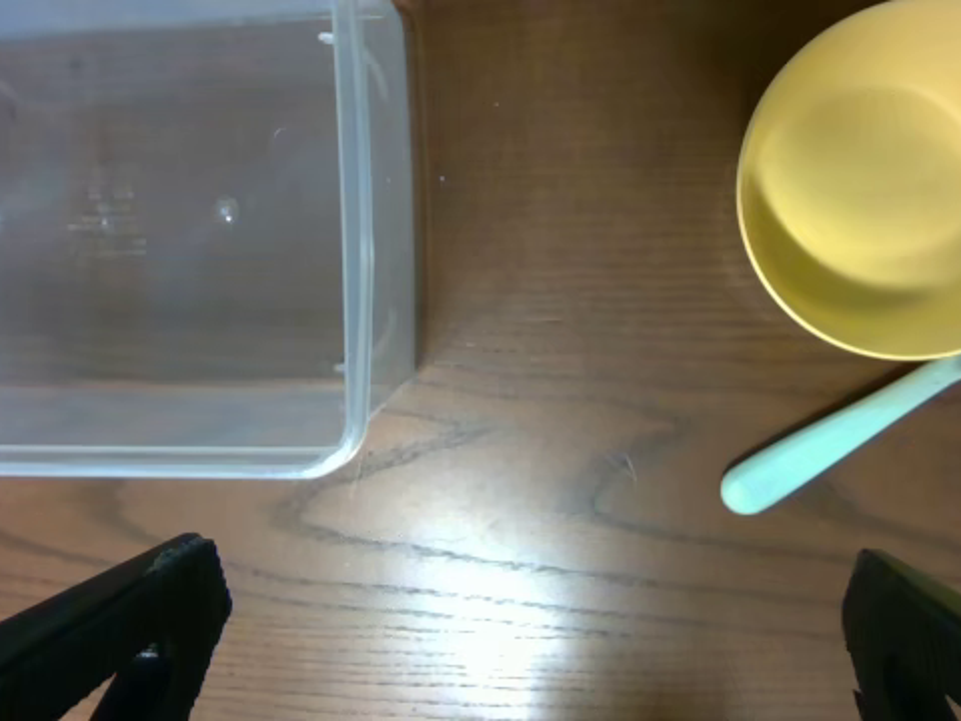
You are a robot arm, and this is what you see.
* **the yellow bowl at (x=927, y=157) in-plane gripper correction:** right 6.2 inches, then up 1.5 inches
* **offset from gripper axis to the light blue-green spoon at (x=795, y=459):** right 4.4 inches, then down 3.2 inches
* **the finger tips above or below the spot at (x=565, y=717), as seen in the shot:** above
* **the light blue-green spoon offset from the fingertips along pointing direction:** 6.3 inches
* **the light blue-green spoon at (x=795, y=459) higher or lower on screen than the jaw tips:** higher
